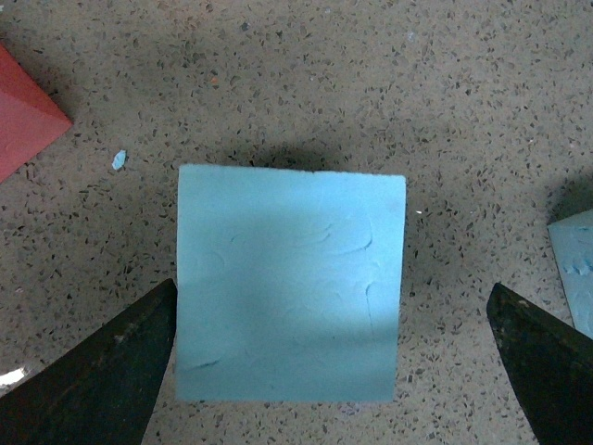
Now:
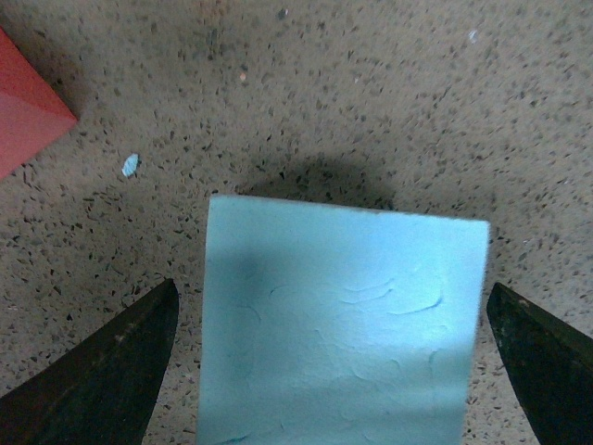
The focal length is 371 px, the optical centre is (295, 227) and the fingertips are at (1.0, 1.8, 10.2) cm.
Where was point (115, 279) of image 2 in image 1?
[109, 260]
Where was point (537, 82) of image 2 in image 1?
[470, 74]
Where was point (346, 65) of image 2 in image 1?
[302, 66]
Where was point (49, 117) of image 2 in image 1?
[48, 119]
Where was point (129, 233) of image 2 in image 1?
[120, 219]
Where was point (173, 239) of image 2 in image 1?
[159, 223]
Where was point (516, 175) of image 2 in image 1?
[458, 154]
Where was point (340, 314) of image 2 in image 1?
[288, 256]
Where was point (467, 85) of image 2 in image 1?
[409, 79]
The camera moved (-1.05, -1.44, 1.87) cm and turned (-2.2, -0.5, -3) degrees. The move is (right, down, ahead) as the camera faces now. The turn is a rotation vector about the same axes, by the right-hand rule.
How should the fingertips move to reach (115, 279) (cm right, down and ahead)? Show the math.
Same point in image 1: (109, 260)
Lens distortion: small
Without the rotation = (109, 260) rotated by (2.2, 0.5, 3) degrees = (112, 236)
Shift in y = 236 − 279 = -43 px
Pixels from centre = 236 − 227 = 9 px
Depth = (focal length × move down − pixels from centre × move ahead) ÷ shift = (371 × (-1.44) − 9 × 1.87) ÷ (-43) = (-534.24 − 16.83) ÷ (-43) = -551.07 ÷ (-43) = 12.8 cm
Right of the camera = (x − centre x) × depth ÷ focal length = (115 − 295) × 12.8 ÷ 371 = -6.2 cm
Down from the camera = (y − centre y) × depth ÷ focal length = (279 − 227) × 12.8 ÷ 371 = 1.8 cm
Offset = (right, down, depth) − fingertips = (-6.2, 1.8, 12.8) − (1.0, 1.8, 10.2) = (-7.2, 0.0, 2.6) cm
If I closed now, would that point be between the fingertips? no
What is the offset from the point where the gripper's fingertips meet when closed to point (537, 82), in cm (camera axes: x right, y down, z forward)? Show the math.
Same point in image 1: (470, 74)
Lens distortion: small
Without the rotation = (470, 74) rotated by (2.2, 0.5, 3) degrees = (485, 66)
Shift in x = 485 − 537 = -52 px
Pixels from centre = 485 − 295 = 190 px
Depth = (focal length × move right − pixels from centre × move ahead) ÷ shift = (371 × (-1.05) − 190 × 1.87) ÷ (-52) = (-389.55 − 355.3) ÷ (-52) = -744.85 ÷ (-52) = 14.3 cm
Right of the camera ≈ 9.5 cm
Down from the camera ≈ -5.7 cm
Offset = (right, down, depth) − fingertips = (9.5, -5.7, 14.3) − (1.0, 1.8, 10.2) = (8.5, -7.5, 4.1) cm
If I closed now, would that point be between the fingertips? no
